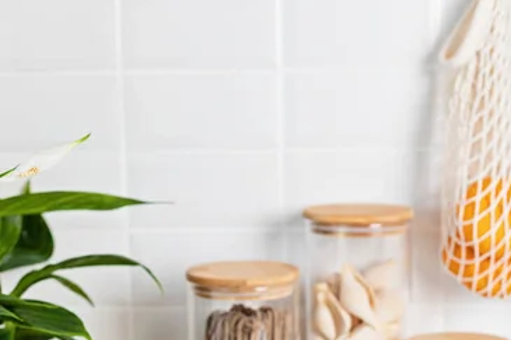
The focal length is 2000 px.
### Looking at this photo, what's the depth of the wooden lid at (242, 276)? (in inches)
I'd say 66.7 in.

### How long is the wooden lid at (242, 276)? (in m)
Roughly 0.094 m at its longest.

